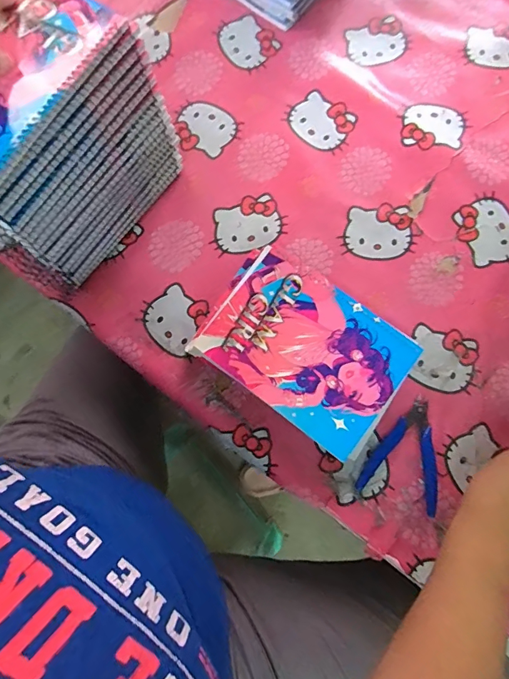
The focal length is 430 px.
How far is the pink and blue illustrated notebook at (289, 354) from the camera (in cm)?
47.9
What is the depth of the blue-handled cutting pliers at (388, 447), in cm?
46.7
